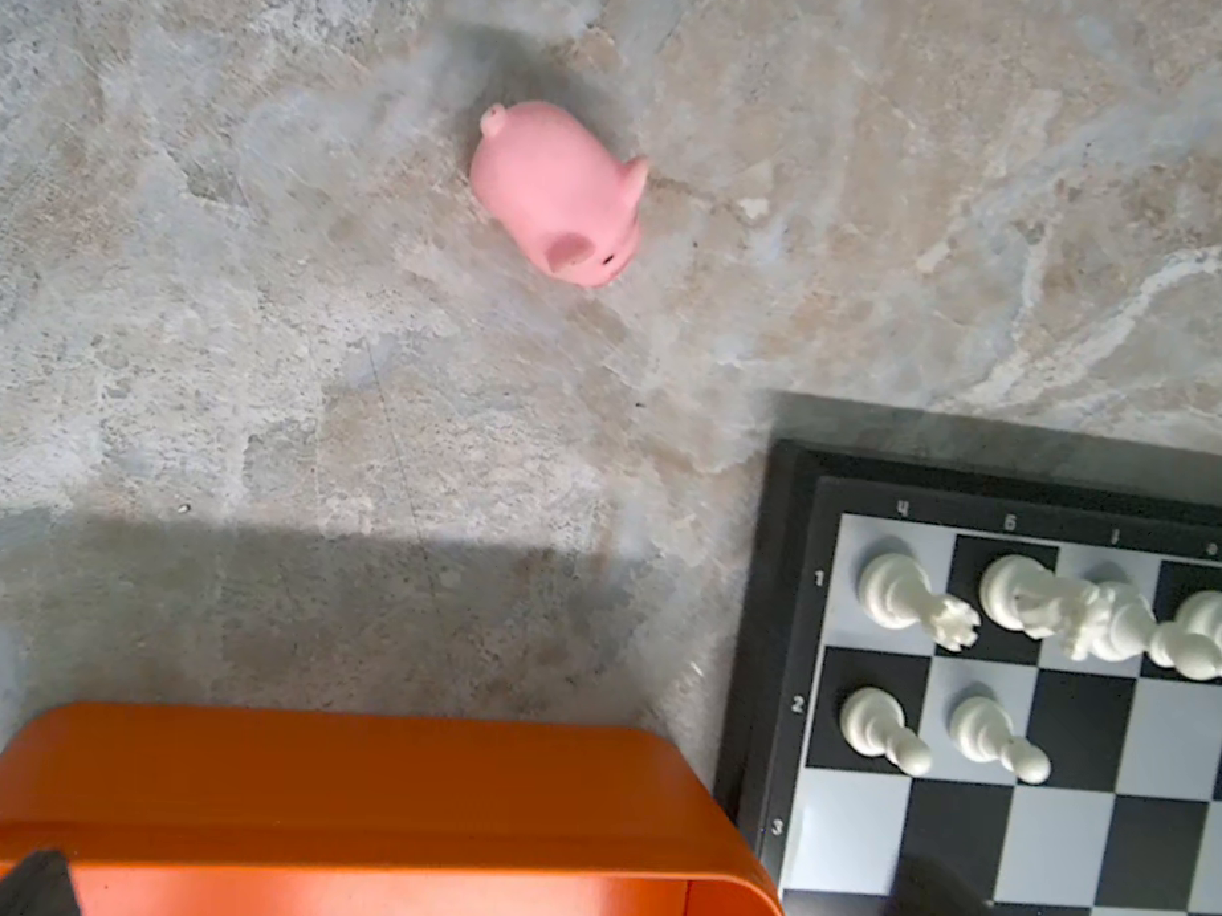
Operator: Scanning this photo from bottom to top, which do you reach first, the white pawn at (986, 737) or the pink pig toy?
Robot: the white pawn
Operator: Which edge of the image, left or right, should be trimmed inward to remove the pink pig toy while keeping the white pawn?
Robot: left
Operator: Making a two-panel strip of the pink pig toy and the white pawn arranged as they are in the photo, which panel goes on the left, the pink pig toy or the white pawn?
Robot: the pink pig toy
